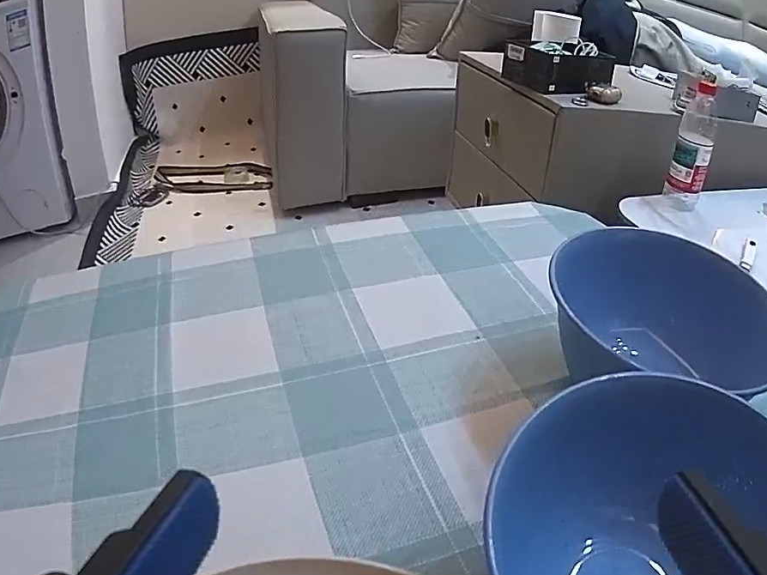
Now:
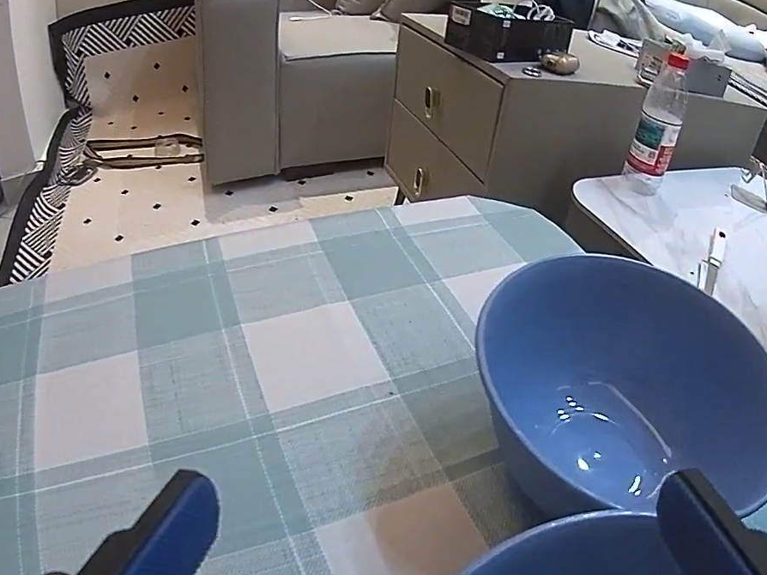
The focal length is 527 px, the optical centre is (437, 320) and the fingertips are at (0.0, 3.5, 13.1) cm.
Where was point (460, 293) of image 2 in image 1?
[528, 271]
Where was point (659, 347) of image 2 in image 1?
[690, 301]
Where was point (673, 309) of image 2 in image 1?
[704, 273]
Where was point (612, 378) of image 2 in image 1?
[654, 326]
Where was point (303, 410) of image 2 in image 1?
[408, 347]
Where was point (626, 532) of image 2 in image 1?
[662, 390]
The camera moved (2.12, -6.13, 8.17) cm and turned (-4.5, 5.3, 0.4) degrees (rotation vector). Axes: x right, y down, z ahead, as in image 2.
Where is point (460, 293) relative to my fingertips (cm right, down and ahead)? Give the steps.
Match in image 1: (528, 271)
Lens distortion: small
Without the rotation = (528, 271) rotated by (4.5, -5.3, -0.4) degrees = (479, 229)
Parallax in y = 229 - 293 = -64 px
Pixels from centre = 229 - 320 = -91 px
Depth = (focal length * move down - pixels from centre * move ahead) / parallax = (527 * (-6.13) - (-91) * 8.17) / (-64) = (-3230.51 - (-743.47)) / (-64) = -2487.04 / (-64) = 38.9 cm
Right of the camera = (x - centre x) * depth / focal length = (460 - 437) * 38.9 / 527 = 1.7 cm
Down from the camera = (y - centre y) * depth / focal length = (293 - 320) * 38.9 / 527 = -2.0 cm
From the fingertips = (right, down, depth) - fingertips = (1.7, -2.0, 38.9) - (0.0, 3.5, 13.1) = (1.7, -5.5, 25.8) cm
Between the fingers? no
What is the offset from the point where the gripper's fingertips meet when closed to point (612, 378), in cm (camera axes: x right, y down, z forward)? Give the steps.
Match in image 1: (654, 326)
Lens distortion: small
Without the rotation = (654, 326) rotated by (4.5, -5.3, -0.4) degrees = (599, 284)
Parallax in y = 284 - 378 = -94 px
Pixels from centre = 284 - 320 = -36 px
Depth = (focal length * move down - pixels from centre * move ahead) / parallax = (527 * (-6.13) - (-36) * 8.17) / (-94) = (-3230.51 - (-294.12)) / (-94) = -2936.39 / (-94) = 31.2 cm
Right of the camera ≈ 10.9 cm
Down from the camera ≈ 3.6 cm
From the fingertips = (right, down, depth) - fingertips = (10.9, 3.6, 31.2) - (0.0, 3.5, 13.1) = (10.9, 0.1, 18.1) cm
Between the fingers? no
